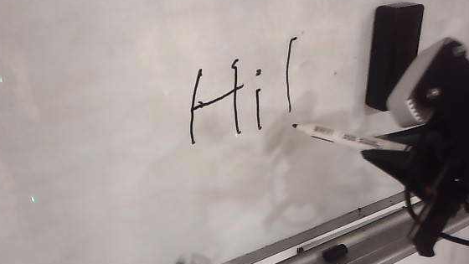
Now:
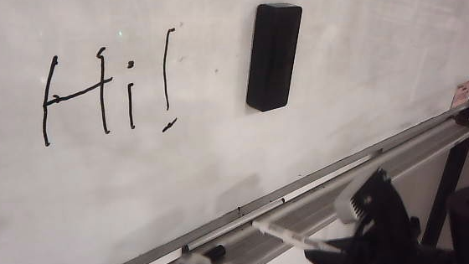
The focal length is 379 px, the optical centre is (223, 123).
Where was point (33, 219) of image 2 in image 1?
[181, 205]
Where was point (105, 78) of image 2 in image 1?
[238, 85]
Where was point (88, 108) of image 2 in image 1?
[224, 112]
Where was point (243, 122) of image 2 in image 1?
[363, 122]
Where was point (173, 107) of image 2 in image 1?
[295, 109]
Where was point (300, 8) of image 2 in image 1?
[421, 6]
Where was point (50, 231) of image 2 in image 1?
[194, 217]
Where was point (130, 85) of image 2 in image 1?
[258, 90]
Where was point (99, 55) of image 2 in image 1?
[233, 66]
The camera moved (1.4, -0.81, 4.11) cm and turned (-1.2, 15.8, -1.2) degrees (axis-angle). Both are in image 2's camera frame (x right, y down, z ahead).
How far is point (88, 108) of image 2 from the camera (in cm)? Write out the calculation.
In image 1: (224, 112)
Lens distortion: small
With the camera's turn undone = (224, 112) rotated by (1.2, -15.8, 1.2) degrees = (117, 102)
Shift in x = 117 − 88 = 29 px
Pixels from centre = 117 − 223 = -106 px
Depth = (focal length × move right − pixels from centre × move ahead) ÷ shift = (379 × 1.4 − (-106) × 4.11) ÷ 29 = (530.6 − (-435.66)) ÷ 29 = 966.26 ÷ 29 = 33.3 cm
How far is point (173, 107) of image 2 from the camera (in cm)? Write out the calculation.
In image 1: (295, 109)
Lens distortion: small
With the camera's turn undone = (295, 109) rotated by (1.2, -15.8, 1.2) degrees = (190, 102)
Shift in x = 190 − 173 = 17 px
Pixels from centre = 190 − 223 = -33 px
Depth = (focal length × move right − pixels from centre × move ahead) ÷ shift = (379 × 1.4 − (-33) × 4.11) ÷ 17 = (530.6 − (-135.63)) ÷ 17 = 666.23 ÷ 17 = 39.2 cm
